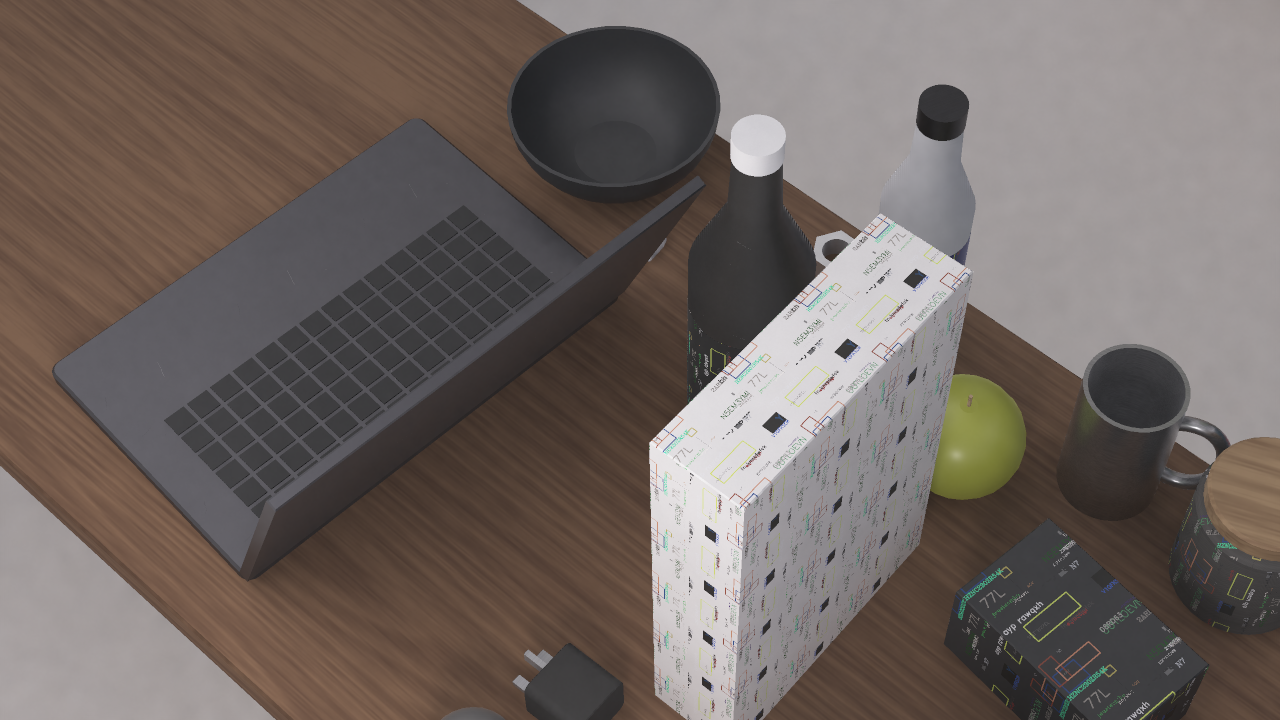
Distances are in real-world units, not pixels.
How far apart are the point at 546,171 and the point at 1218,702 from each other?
0.567 metres

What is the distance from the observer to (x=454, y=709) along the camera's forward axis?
1.249m

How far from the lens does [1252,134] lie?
2.535 metres

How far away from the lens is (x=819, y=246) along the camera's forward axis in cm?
142.4

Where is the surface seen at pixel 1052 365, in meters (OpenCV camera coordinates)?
(0.281, 0.004, 1.385)

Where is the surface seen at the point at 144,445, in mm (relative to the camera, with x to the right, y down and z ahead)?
(-328, 57, 1346)

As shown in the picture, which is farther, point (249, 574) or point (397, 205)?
point (397, 205)

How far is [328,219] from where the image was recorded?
1.451 meters

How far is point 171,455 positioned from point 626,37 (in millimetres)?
451

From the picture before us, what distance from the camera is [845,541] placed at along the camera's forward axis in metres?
1.164

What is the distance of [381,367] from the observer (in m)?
1.379

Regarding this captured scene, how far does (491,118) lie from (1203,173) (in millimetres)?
1270

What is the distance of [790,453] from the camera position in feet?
3.297

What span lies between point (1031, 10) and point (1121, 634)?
63.31 inches

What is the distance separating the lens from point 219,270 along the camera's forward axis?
142.7cm

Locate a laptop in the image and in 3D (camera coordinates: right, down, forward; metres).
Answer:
(342, 340), at (-0.203, -0.013, 1.390)

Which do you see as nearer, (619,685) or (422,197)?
(619,685)

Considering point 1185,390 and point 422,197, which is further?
point 422,197

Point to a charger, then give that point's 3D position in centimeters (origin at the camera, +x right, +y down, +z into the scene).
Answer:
[570, 687], at (-4.2, 19.6, 121.8)
